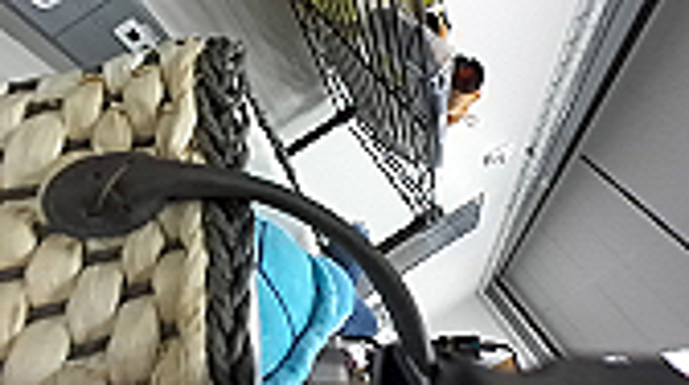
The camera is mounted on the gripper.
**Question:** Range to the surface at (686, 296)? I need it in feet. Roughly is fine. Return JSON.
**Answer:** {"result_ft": 6}

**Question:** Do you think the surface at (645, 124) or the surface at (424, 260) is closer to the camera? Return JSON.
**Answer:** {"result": "surface at (645, 124)"}

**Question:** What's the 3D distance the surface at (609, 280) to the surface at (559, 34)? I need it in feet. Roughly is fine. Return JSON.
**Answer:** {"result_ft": 6}

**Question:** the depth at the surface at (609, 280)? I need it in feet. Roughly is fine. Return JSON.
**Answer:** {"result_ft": 8}

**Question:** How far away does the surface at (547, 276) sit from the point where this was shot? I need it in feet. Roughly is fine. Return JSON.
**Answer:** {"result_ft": 10}

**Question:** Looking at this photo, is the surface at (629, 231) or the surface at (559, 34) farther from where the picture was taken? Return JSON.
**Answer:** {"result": "surface at (629, 231)"}

